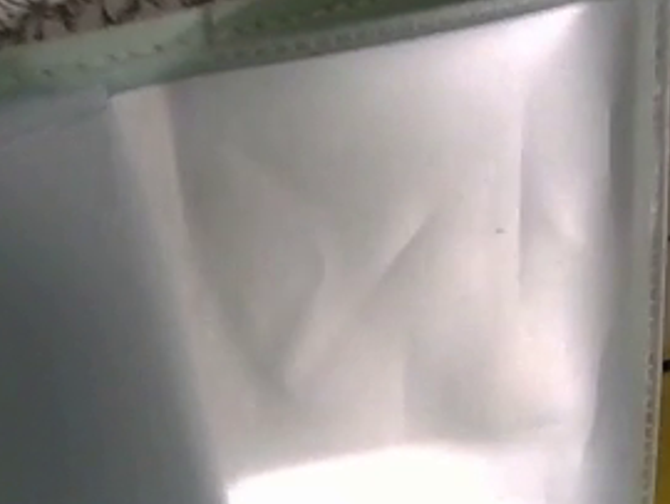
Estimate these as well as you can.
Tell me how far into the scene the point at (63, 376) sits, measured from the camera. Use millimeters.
about 94mm

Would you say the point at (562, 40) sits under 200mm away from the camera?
yes

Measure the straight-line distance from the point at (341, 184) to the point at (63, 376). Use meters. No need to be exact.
about 0.04m

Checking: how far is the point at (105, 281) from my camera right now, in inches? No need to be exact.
about 4in

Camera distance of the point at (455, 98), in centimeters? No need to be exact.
about 12cm

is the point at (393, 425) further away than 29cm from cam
no

